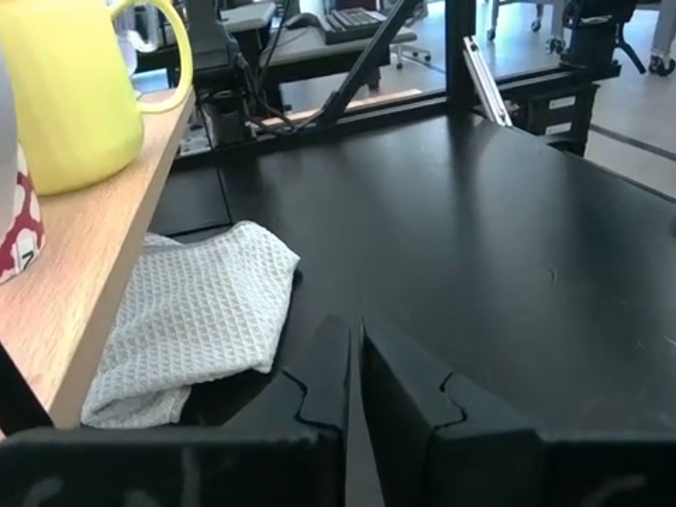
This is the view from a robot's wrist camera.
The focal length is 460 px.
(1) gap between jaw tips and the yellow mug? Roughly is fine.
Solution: 17 centimetres
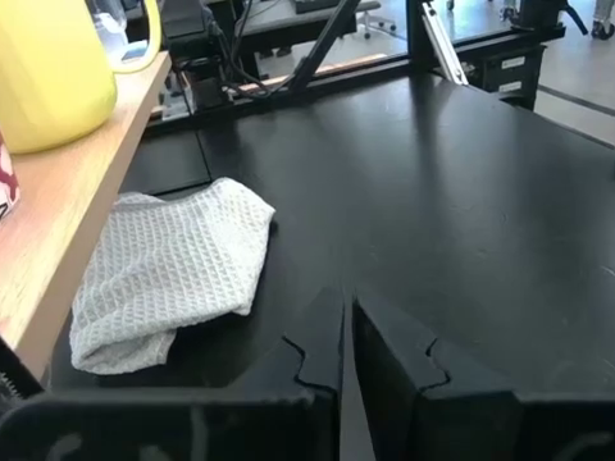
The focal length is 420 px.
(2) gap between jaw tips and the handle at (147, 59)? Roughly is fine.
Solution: 21 centimetres
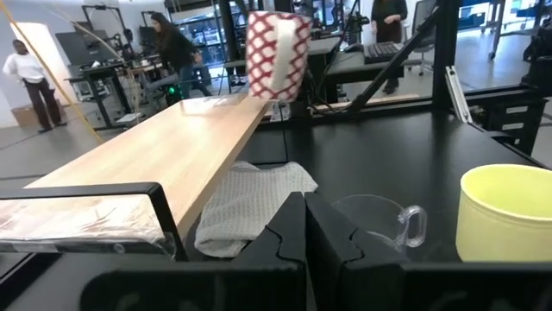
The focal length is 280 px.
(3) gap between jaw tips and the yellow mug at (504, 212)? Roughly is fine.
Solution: 19 centimetres
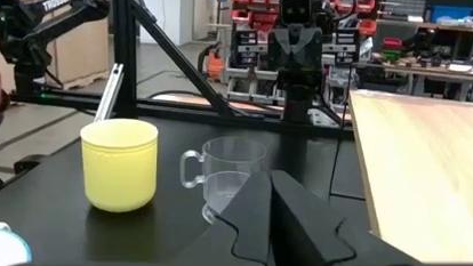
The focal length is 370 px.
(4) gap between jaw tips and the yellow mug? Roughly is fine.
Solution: 32 centimetres
